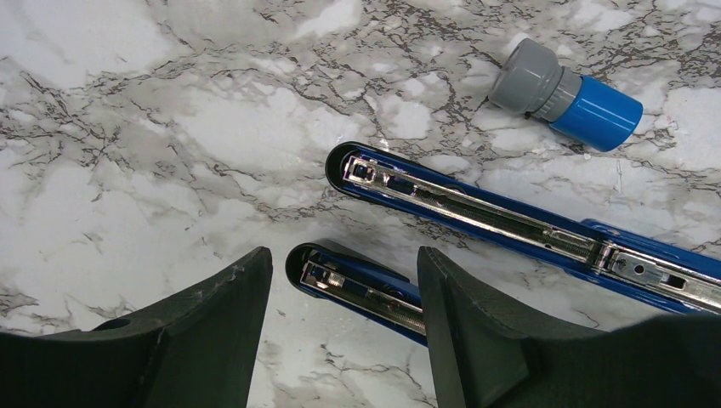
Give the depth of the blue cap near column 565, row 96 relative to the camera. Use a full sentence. The blue cap near column 565, row 96 has a depth from the camera of 0.168m.
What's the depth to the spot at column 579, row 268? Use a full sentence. Measured from the camera, the spot at column 579, row 268 is 0.179m away.
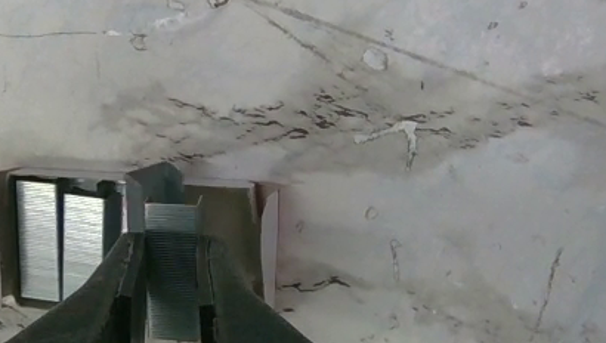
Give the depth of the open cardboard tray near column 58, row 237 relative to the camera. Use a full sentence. The open cardboard tray near column 58, row 237 has a depth from the camera of 0.169m.
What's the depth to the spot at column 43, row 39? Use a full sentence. Measured from the camera, the spot at column 43, row 39 is 0.164m away.
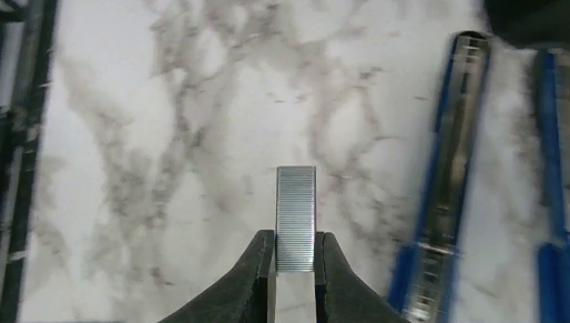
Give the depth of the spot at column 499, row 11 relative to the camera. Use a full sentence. The spot at column 499, row 11 has a depth from the camera of 0.148m.
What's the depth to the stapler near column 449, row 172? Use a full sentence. Measured from the camera, the stapler near column 449, row 172 is 0.246m away.
